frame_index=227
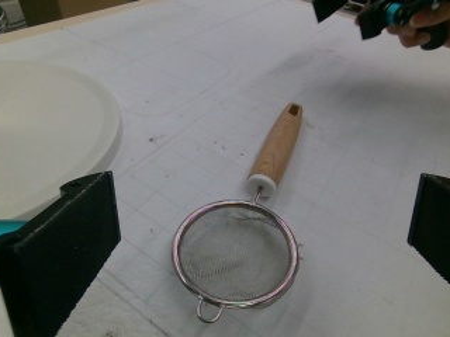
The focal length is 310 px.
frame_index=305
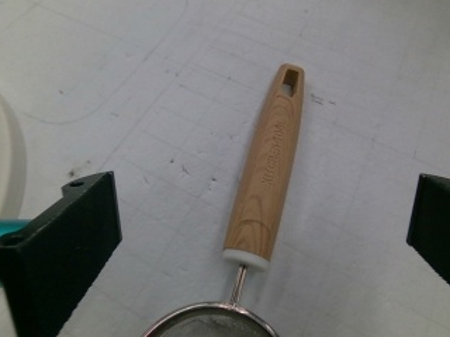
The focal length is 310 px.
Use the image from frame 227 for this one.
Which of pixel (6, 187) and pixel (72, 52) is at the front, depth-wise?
Pixel (6, 187).
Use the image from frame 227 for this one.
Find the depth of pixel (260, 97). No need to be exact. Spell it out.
Thirteen inches.
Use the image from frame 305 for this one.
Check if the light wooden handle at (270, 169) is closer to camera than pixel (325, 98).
Yep.
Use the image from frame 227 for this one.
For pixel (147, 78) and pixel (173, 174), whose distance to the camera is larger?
Pixel (147, 78).
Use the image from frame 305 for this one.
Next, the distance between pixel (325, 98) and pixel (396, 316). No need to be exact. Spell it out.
Five inches.
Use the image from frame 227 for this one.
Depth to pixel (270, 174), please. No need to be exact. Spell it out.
Eight inches.
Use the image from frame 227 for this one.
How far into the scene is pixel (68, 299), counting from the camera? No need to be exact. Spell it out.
Three inches.
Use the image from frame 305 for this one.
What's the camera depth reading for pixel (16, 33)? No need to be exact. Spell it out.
Eight inches.
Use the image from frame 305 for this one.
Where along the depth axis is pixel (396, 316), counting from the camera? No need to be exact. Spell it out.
Five inches.
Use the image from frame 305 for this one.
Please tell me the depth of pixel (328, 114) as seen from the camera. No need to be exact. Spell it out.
Seven inches.
